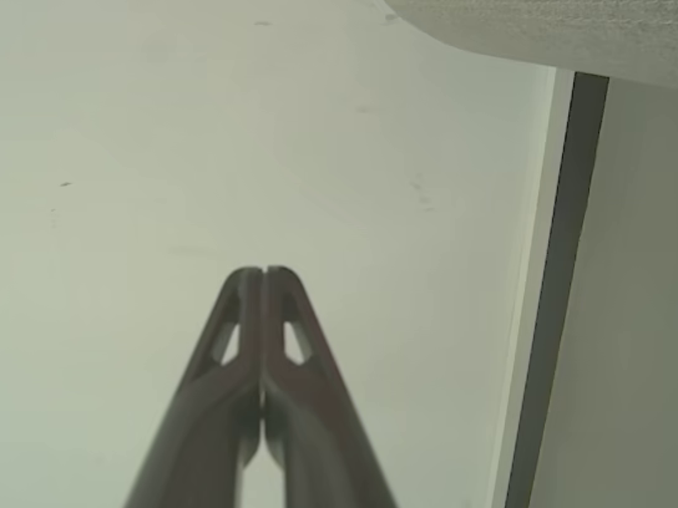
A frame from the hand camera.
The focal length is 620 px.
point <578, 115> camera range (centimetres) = 67.3
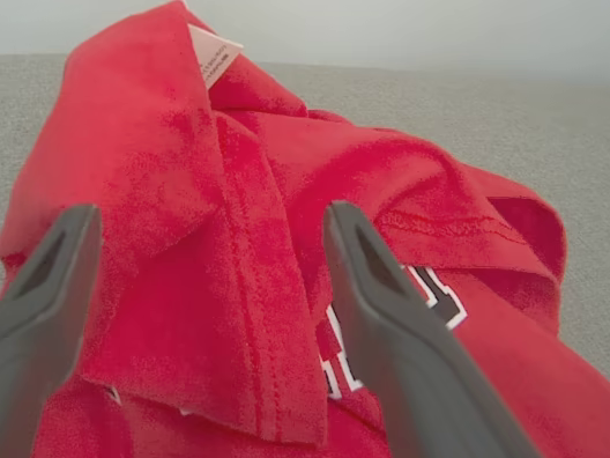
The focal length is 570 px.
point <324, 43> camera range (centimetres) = 57.0
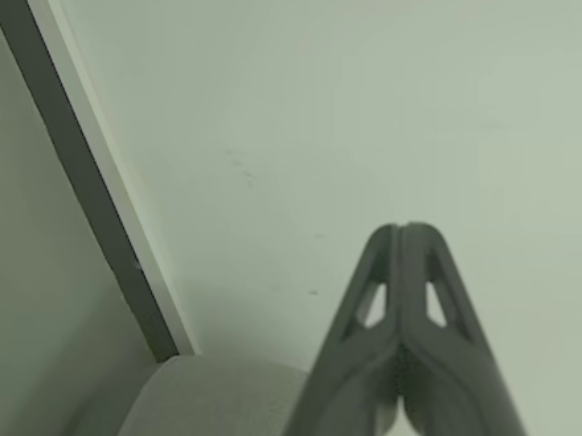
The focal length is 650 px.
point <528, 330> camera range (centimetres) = 70.3
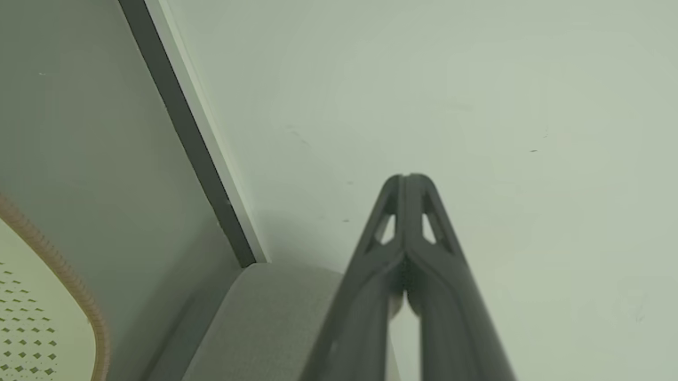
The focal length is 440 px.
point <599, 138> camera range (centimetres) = 58.3
